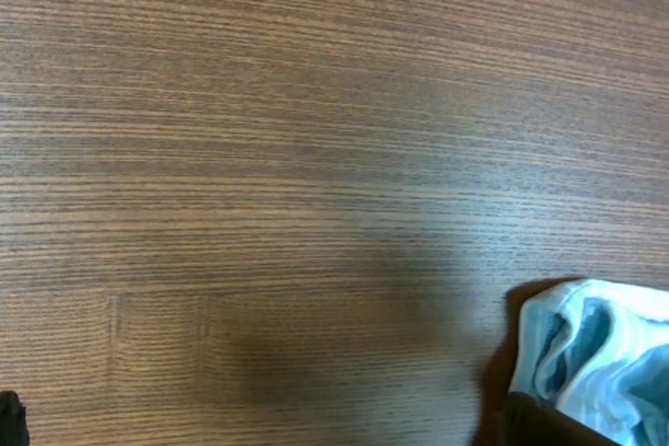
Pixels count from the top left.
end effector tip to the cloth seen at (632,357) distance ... 9.3 inches
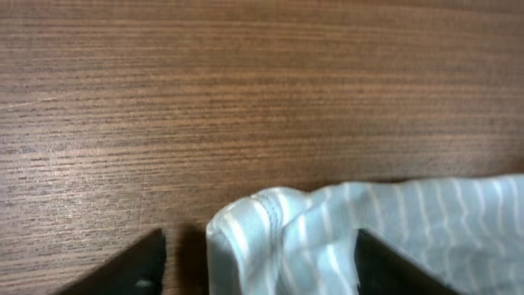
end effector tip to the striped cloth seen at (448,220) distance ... 3.6 inches
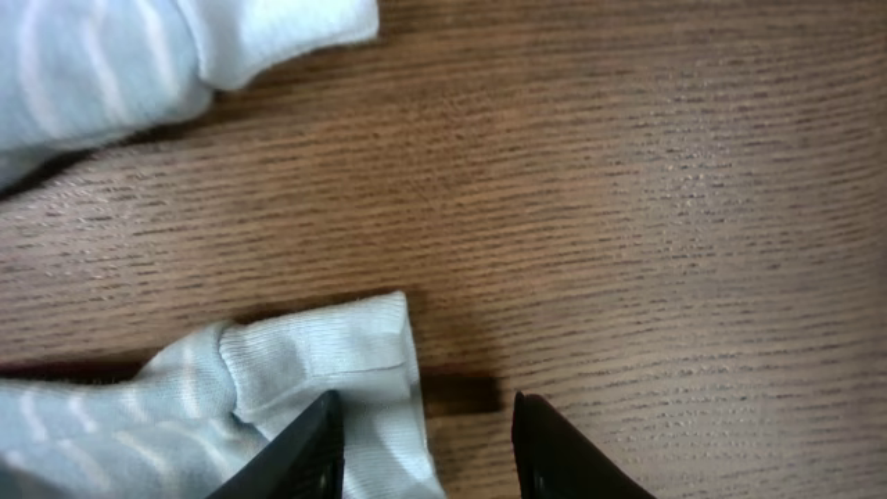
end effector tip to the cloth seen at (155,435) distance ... 2.2 inches
